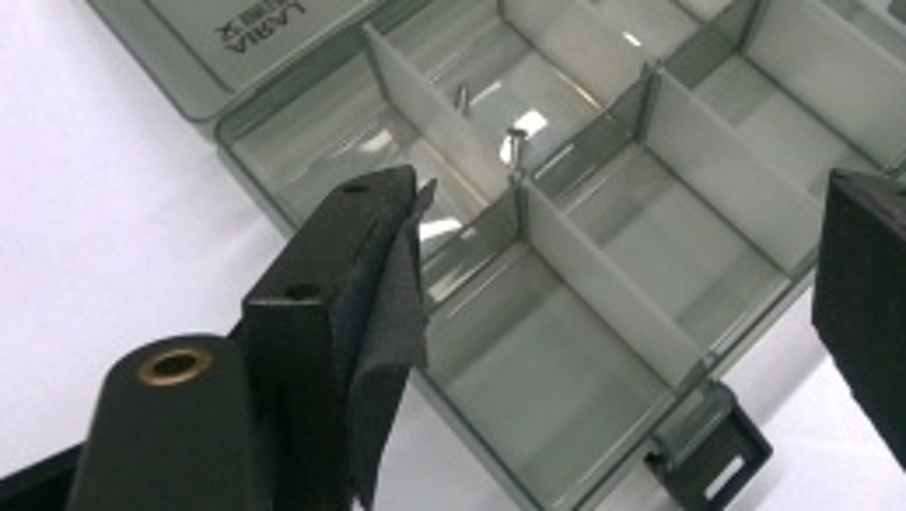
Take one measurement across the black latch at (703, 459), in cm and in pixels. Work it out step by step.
Physical span ≈ 2.6 cm
Edges: (669, 491), (747, 421)
Span in pixels = √((747 − 669)² + (491 − 421)²) = 105 px
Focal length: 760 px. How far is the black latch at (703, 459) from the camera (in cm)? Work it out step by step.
Distance from the camera = focal length × physical span / span in pixels = 760 × 2.6 / 105 = 18.8 cm
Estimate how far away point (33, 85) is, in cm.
24.2
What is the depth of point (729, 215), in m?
0.225
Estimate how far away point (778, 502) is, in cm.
19.8
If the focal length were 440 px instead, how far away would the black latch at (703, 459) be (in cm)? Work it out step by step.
Distance from the camera = focal length × physical span / span in pixels = 440 × 2.6 / 105 = 10.9 cm
